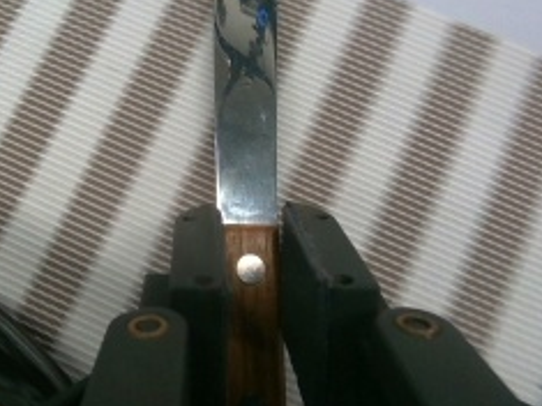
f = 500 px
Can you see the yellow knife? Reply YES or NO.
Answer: NO.
If I'm looking through this camera, how far away is pixel (x=70, y=289)? Roughly is fine.
Answer: 4 in.
Locate the striped mat with one point.
Answer: (x=3, y=114)
Find a knife and give the pixel.
Answer: (x=247, y=114)
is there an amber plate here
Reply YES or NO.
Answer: NO.
What's the 3D distance pixel (x=531, y=294) to pixel (x=261, y=12)? Roughly is fine.
Answer: 4 in.
